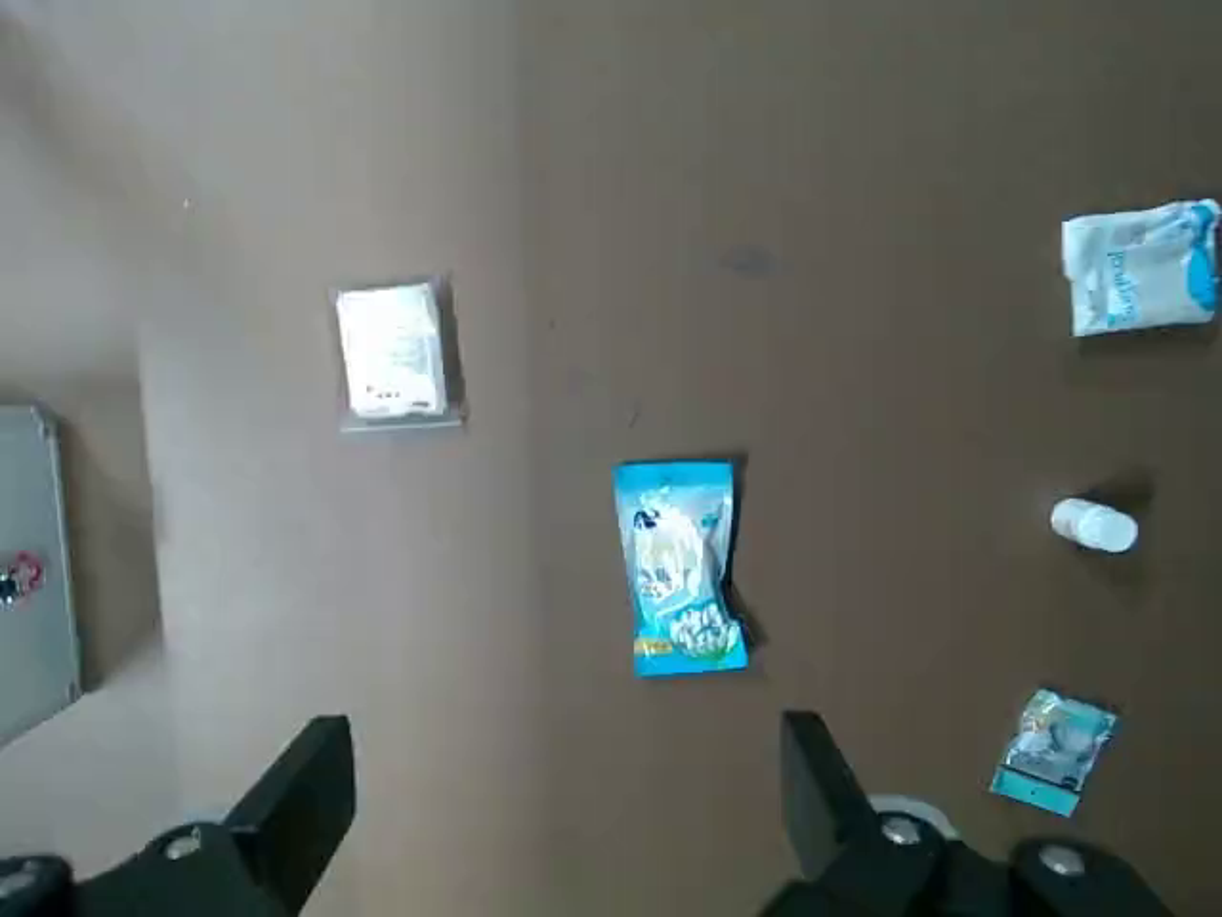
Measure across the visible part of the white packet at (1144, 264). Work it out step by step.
True span ≈ 8.6 cm
Edge pixels: (1138, 212), (1151, 324)
Apparent span = sqrt((1151 - 1138)^2 + (324 - 212)^2) = 113 px
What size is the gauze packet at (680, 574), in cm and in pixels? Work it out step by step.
True span ≈ 17.3 cm
Edge pixels: (672, 462), (688, 674)
Apparent span = sqrt((688 - 672)^2 + (674 - 462)^2) = 213 px
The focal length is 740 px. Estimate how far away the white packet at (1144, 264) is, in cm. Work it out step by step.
Depth = focal length * true span / apparent span = 740 * 8.6 / 113 = 56.3 cm
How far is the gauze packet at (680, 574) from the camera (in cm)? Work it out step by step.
Depth = focal length * true span / apparent span = 740 * 17.3 / 213 = 60.1 cm
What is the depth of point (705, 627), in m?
0.593
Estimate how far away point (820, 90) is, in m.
0.555
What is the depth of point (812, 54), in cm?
55.2
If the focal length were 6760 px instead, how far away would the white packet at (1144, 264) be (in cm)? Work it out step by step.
Depth = focal length * true span / apparent span = 6760 * 8.6 / 113 = 514.5 cm
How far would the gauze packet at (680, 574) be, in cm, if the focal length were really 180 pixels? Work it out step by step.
Depth = focal length * true span / apparent span = 180 * 17.3 / 213 = 14.6 cm
